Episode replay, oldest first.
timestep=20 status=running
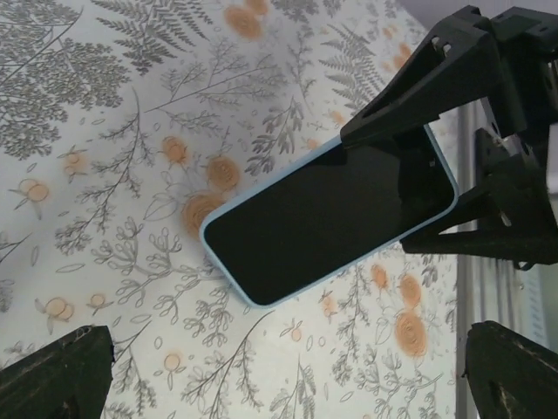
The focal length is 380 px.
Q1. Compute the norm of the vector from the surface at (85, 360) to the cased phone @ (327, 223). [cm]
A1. Around 16.1 cm.

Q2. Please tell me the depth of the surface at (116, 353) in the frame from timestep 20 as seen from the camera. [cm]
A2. About 20.5 cm from the camera.

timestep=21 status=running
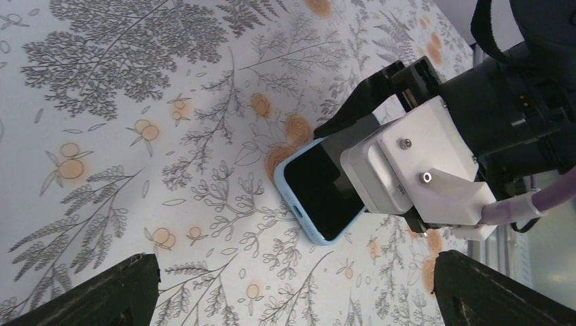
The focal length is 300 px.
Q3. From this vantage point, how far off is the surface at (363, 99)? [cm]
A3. 20.4 cm or so.

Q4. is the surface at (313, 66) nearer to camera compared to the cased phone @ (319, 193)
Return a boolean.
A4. false

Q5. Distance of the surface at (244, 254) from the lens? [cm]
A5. I'd say 20.0 cm.

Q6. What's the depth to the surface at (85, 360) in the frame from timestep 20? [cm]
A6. I'd say 8.4 cm.

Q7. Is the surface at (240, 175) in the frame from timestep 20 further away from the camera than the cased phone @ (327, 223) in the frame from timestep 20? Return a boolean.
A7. true

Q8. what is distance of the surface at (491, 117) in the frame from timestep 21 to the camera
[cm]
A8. Maybe 17.0 cm.

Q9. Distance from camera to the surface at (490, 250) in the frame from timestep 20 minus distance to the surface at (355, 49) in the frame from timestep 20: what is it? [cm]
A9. I'd say -26.1 cm.

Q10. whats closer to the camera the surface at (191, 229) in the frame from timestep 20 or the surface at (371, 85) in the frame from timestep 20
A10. The surface at (191, 229) in the frame from timestep 20 is closest.

